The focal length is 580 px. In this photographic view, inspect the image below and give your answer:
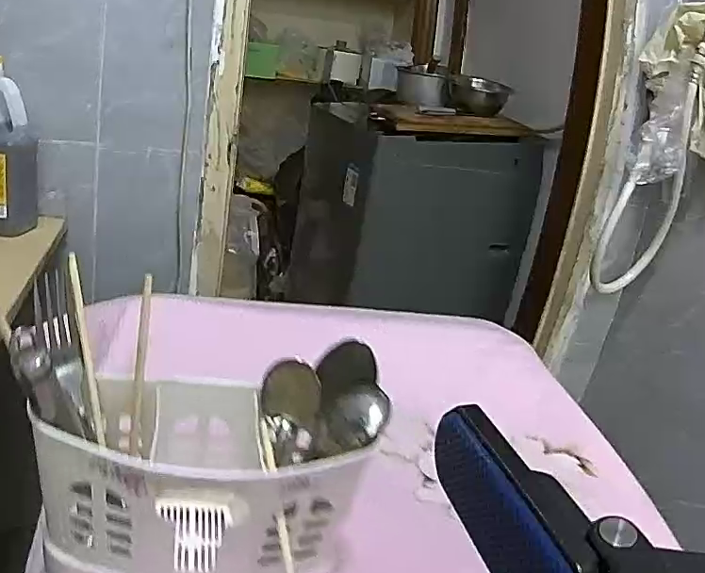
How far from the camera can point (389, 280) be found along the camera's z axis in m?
1.422

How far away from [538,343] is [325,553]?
3.167ft

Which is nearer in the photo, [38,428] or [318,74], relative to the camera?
[38,428]

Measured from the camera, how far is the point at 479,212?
56.10 inches

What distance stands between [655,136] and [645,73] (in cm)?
14.1

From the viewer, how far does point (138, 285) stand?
88.7cm

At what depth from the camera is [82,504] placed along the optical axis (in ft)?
0.872

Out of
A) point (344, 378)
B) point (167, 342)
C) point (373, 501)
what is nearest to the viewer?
point (344, 378)

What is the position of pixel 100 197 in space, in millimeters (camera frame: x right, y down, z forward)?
(-378, -135, 811)

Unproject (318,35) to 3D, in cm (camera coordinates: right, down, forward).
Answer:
(-9.6, -95.0, 207.1)

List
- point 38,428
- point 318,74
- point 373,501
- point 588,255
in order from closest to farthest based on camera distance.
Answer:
point 38,428, point 373,501, point 588,255, point 318,74

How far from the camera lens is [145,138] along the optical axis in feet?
2.602

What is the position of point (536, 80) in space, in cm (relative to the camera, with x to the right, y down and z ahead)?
(53.6, -54.2, 148.3)

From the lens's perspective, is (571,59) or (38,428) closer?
(38,428)

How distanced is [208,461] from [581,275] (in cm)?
94.3

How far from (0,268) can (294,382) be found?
1.639 ft

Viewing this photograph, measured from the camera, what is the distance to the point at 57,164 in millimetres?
770

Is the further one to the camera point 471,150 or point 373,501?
point 471,150

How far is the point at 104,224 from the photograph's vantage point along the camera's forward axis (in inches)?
32.67

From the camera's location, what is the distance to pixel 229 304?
0.604 meters

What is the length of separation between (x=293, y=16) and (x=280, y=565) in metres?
2.074

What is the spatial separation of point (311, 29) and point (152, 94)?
1.467 meters

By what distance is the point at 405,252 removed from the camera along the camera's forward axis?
4.589 feet
